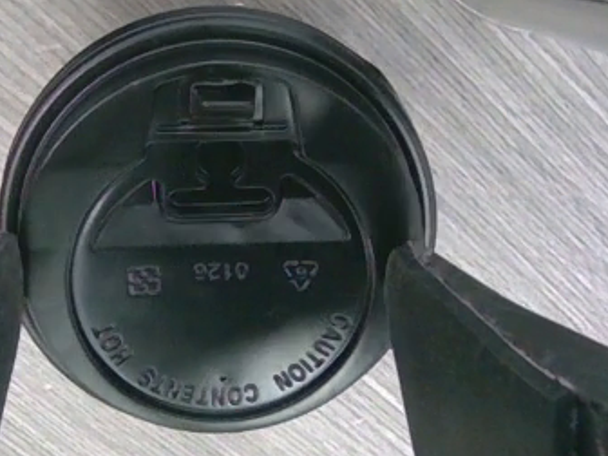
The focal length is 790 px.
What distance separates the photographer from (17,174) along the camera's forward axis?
142 millimetres

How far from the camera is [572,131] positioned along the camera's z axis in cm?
26.3

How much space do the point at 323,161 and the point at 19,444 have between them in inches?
7.51

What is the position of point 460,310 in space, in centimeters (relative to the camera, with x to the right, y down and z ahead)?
(2.1, 1.1, 11.0)

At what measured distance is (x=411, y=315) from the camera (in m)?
0.133

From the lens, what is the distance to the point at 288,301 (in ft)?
0.500

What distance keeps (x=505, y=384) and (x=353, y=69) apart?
0.071 m

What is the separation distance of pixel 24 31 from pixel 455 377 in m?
0.175

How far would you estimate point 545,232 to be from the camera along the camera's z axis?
0.275 metres

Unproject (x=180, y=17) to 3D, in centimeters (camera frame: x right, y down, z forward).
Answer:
(-2.3, -3.9, 14.1)

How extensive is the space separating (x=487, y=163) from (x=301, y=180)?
5.29 inches

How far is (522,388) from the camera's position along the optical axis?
0.089m

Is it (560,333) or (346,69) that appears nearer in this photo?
(560,333)

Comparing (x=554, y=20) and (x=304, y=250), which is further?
(x=554, y=20)

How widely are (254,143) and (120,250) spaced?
32 millimetres

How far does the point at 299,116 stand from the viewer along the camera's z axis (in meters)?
0.143

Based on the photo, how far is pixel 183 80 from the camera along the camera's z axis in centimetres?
13.6

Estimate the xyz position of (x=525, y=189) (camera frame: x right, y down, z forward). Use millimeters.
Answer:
(73, -13, 268)

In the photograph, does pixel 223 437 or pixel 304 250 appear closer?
pixel 304 250

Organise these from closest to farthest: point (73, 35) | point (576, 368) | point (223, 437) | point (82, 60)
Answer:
point (576, 368) → point (82, 60) → point (73, 35) → point (223, 437)

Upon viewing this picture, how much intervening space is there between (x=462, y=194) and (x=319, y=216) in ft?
0.423

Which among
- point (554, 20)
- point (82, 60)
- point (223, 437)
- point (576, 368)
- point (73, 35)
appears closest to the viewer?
point (576, 368)

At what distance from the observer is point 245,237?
14.7 centimetres
